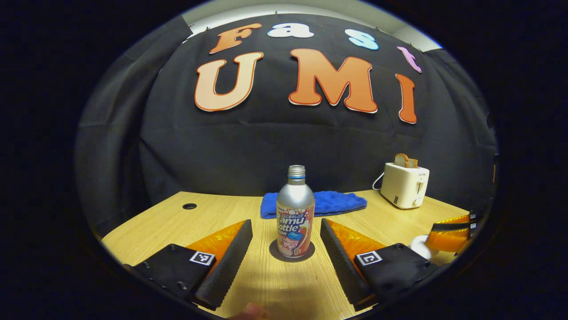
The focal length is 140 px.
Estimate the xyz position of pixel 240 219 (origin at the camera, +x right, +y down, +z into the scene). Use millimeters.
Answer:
(-115, 175, 349)

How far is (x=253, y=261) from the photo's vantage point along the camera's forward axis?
7.35 inches

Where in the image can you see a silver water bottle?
(295,218)

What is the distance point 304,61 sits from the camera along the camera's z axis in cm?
40.6

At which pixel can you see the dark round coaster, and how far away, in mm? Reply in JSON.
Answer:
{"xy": [292, 259], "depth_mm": 190}

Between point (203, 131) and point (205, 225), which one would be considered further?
point (203, 131)

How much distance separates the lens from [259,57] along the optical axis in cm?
41.0

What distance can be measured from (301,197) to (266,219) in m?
0.23

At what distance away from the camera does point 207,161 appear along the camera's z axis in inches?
19.03

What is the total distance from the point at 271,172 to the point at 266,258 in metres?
0.34

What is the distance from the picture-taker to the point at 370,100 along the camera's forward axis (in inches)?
17.55

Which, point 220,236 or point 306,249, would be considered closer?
point 220,236

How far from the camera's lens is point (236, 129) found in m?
0.46

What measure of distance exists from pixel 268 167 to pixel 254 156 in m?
0.07

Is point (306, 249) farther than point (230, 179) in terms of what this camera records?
No

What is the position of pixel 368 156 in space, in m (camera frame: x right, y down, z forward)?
(0.364, -0.029, 0.522)

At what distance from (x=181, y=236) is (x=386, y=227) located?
49.7 centimetres

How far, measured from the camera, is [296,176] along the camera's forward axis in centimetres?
19.2

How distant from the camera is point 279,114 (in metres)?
0.46
